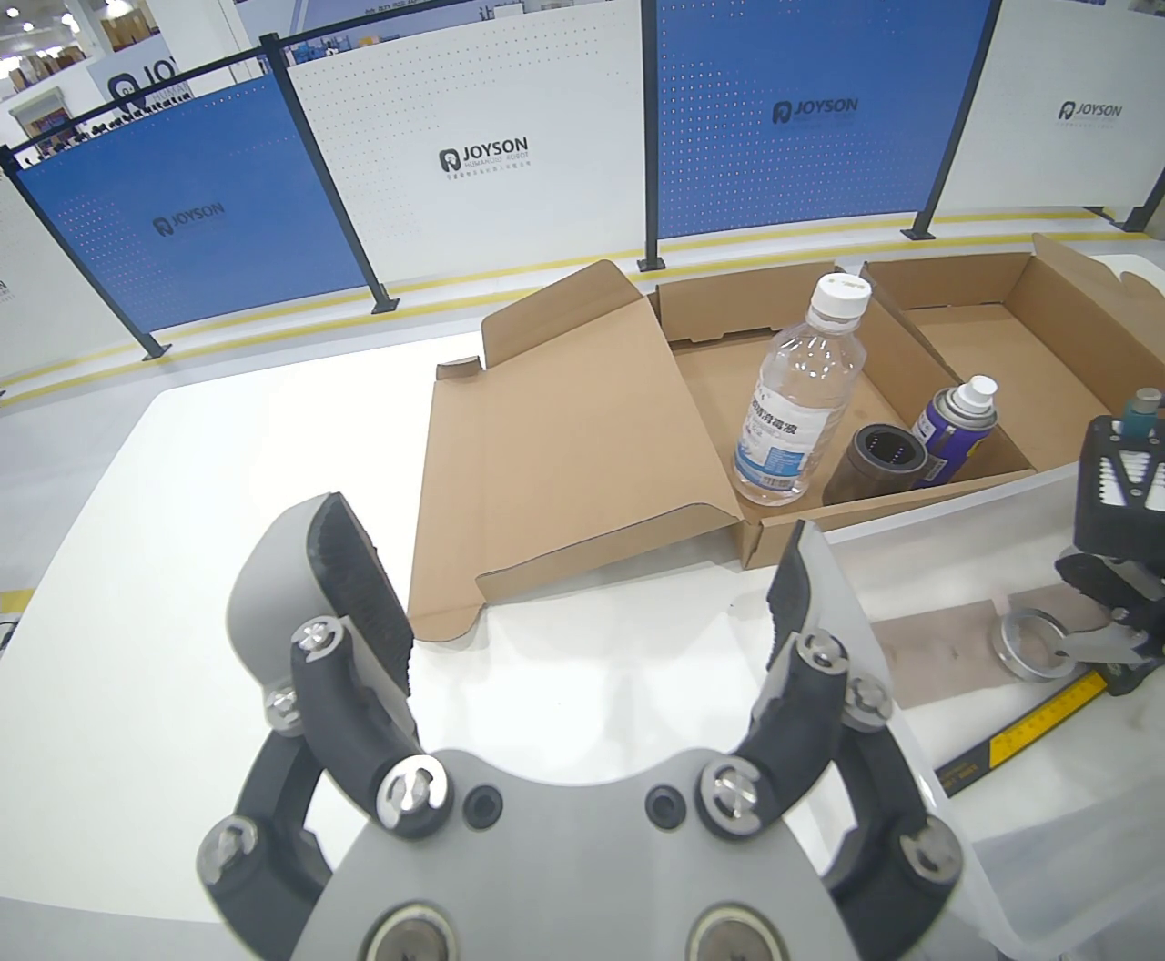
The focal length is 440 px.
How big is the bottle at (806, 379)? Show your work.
Physical span ≈ 18.1 cm
Edge pixels: (757, 502), (848, 274)
Span in the image = √((848 - 757)² + (502 - 274)²) = 245 px
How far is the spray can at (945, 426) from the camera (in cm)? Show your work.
Physical span ≈ 4.4 cm
Edge pixels: (925, 410), (974, 450)
Span in the image = √((974 - 925)² + (450 - 410)²) = 63 px
Distance = focal length · physical span / span in the image = 440 · 4.4 / 63 = 30.7 cm
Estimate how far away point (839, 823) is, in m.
0.241
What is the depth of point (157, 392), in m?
2.235
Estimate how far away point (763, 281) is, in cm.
47.8
